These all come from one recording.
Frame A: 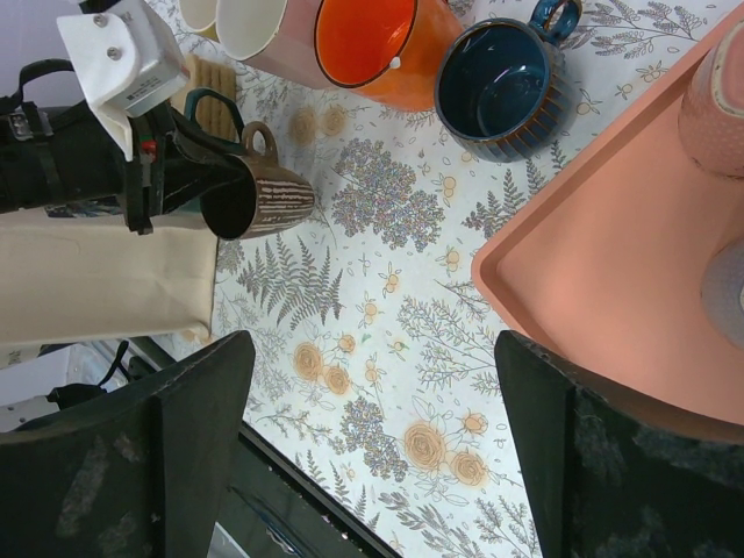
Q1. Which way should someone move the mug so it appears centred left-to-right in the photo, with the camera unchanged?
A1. Left

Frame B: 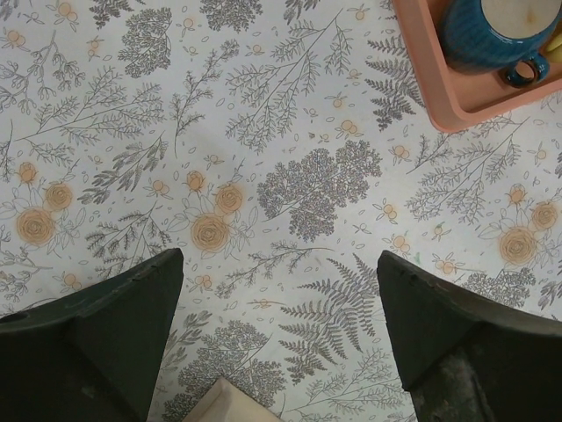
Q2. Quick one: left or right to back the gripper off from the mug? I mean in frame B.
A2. Left

